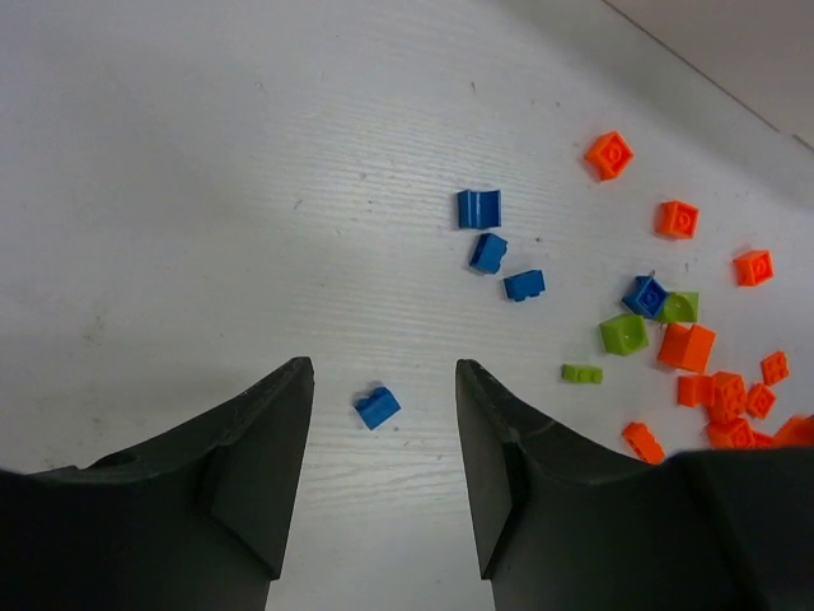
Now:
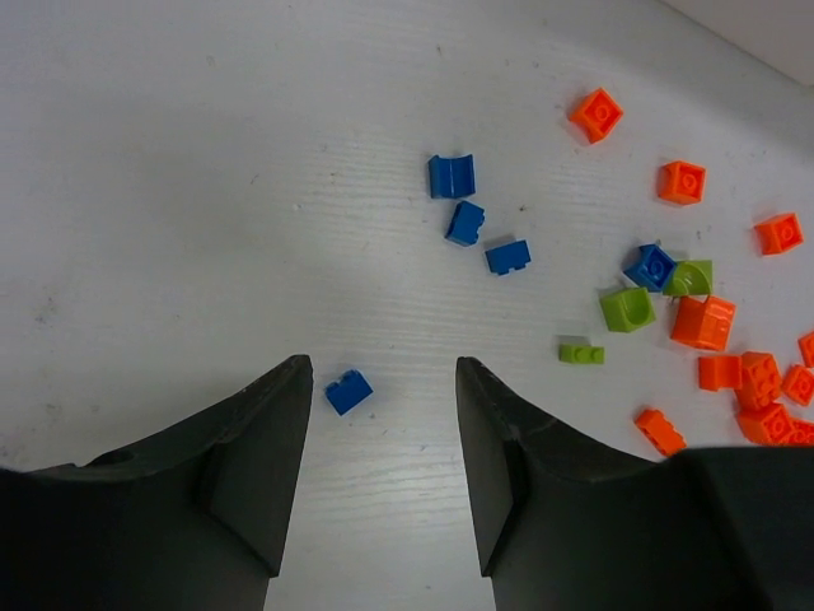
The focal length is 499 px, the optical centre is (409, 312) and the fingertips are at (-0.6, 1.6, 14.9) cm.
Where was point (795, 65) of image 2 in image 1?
[780, 117]
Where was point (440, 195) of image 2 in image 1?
[468, 225]
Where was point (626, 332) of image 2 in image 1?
[622, 356]
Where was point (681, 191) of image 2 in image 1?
[676, 228]
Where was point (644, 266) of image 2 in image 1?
[641, 296]
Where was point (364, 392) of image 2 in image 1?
[392, 408]
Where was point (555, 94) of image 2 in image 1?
[573, 134]
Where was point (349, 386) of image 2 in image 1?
[378, 402]
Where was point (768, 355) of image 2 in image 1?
[738, 376]
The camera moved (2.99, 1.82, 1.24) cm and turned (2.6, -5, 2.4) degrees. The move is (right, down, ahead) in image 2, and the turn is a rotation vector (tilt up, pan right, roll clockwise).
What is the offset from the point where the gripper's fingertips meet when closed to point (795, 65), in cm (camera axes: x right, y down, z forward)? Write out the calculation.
In image 1: (780, 117)
Lens distortion: small
With the camera's turn undone = (780, 117) rotated by (-2.6, 5, -2.4) degrees = (836, 113)
Shift in y = 113 - 65 = 48 px
Pixels from centre = 113 - 312 = -199 px
Depth = (focal length · move down - pixels from centre · move ahead) / shift = (499 · 1.82 - (-199) · 1.24) / 48 = (908.18 - (-246.76)) / 48 = 1154.94 / 48 = 24.1 cm
Right of the camera ≈ 18.8 cm
Down from the camera ≈ -12.1 cm
Offset = (right, down, depth) - fingertips = (18.8, -12.1, 24.1) - (-0.6, 1.6, 14.9) = (19.4, -13.7, 9.2) cm
Between the fingers? no
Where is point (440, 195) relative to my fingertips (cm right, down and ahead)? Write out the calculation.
In image 1: (468, 225)
Lens distortion: small
With the camera's turn undone = (468, 225) rotated by (-2.6, 5, -2.4) degrees = (509, 244)
Shift in x = 509 - 440 = 69 px
Pixels from centre = 509 - 409 = 100 px
Depth = (focal length · move right - pixels from centre · move ahead) / shift = (499 · 2.99 - 100 · 1.24) / 69 = (1492.01 - 124) / 69 = 1368.01 / 69 = 19.8 cm
Right of the camera = (x - centre x) · depth / focal length = (440 - 409) · 19.8 / 499 = 1.2 cm
Down from the camera = (y - centre y) · depth / focal length = (195 - 312) · 19.8 / 499 = -4.6 cm
Offset = (right, down, depth) - fingertips = (1.2, -4.6, 19.8) - (-0.6, 1.6, 14.9) = (1.8, -6.2, 4.9) cm
Between the fingers? no
